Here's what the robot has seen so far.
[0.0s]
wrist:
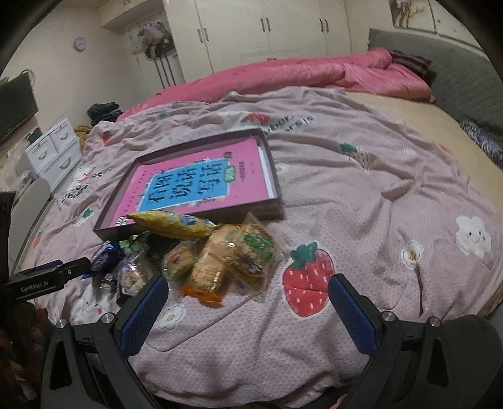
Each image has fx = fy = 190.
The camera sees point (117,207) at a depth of 32 cm.
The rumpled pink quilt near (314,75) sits 67 cm from the camera.
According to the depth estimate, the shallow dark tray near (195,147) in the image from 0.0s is 39 cm from the camera.
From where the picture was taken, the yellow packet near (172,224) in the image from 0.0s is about 20 cm away.
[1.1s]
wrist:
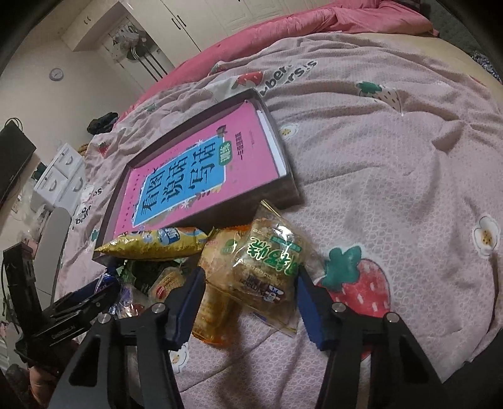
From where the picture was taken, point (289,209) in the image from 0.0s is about 25 cm away.
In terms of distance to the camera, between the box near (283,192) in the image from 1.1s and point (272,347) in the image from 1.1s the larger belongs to the box near (283,192) in the image from 1.1s.
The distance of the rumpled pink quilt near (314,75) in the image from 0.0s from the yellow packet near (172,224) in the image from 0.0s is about 90 cm.
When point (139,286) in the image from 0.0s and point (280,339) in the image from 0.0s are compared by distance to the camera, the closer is point (280,339) in the image from 0.0s.
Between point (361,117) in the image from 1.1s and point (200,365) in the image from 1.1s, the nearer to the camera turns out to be point (200,365) in the image from 1.1s.
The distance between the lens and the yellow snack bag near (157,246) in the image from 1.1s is 15 cm.
